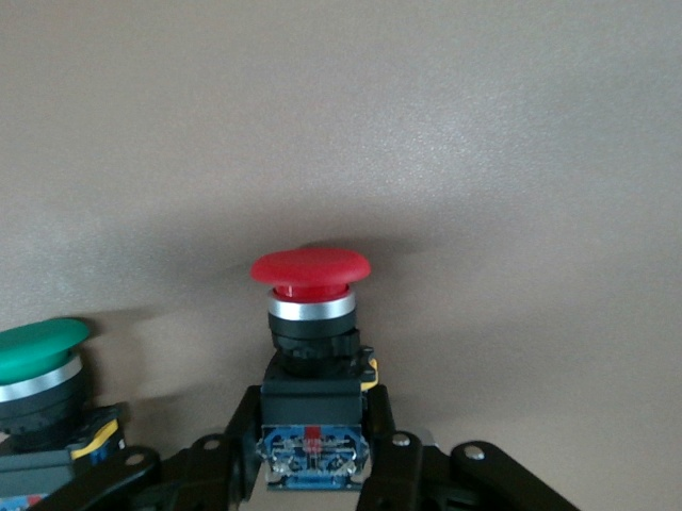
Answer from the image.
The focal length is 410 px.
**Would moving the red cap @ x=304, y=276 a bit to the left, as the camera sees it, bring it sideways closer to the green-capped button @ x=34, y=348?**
yes

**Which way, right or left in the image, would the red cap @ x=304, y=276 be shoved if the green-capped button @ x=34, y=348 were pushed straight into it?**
right

